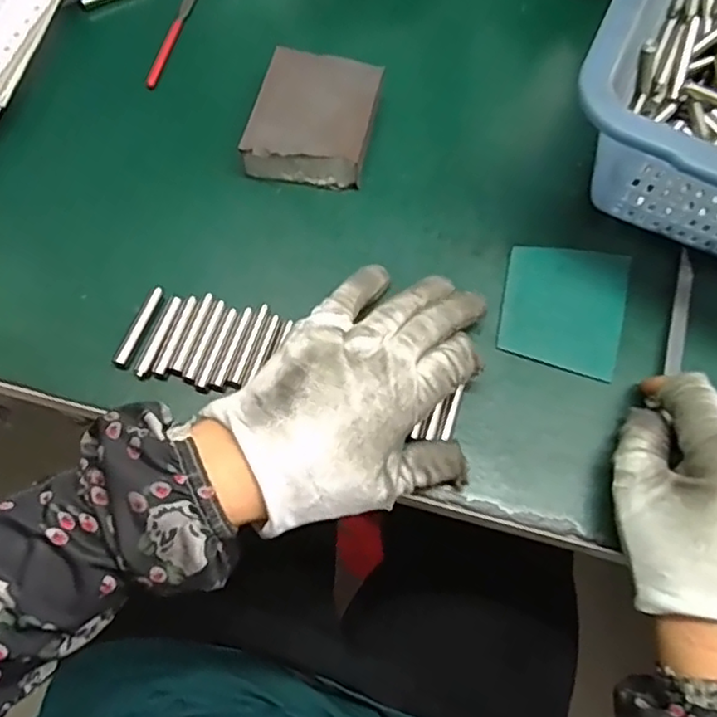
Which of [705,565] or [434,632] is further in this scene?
[434,632]

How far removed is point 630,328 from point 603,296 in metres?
0.023

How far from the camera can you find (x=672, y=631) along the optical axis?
0.897 ft

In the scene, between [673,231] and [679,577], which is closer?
[679,577]

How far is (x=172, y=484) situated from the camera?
0.865ft

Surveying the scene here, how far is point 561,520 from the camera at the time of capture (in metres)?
0.314

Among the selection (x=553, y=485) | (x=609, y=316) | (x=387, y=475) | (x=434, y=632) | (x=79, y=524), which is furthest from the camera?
(x=434, y=632)

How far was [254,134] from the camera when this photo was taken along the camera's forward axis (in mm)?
376

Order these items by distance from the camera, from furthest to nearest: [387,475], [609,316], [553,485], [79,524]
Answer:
[609,316], [553,485], [387,475], [79,524]

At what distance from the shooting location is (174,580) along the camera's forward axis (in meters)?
0.266

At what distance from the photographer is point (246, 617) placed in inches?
16.85

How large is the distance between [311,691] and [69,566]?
0.666 feet

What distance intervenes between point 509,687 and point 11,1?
546 millimetres

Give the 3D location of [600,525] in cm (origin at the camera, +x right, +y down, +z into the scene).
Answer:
(12.0, 8.3, 31.4)

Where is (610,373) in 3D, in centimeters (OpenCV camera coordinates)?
(13.6, 0.8, 34.5)

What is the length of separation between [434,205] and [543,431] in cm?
15.3

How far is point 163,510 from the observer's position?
25.6 cm

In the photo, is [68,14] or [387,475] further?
[68,14]

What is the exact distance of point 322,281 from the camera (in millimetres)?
362

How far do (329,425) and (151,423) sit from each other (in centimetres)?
7.8

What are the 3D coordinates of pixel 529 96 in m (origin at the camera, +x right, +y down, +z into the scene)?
(0.154, -0.237, 0.583)

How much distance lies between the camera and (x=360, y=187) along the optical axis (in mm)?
392

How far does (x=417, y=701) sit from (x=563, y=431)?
20.6 centimetres
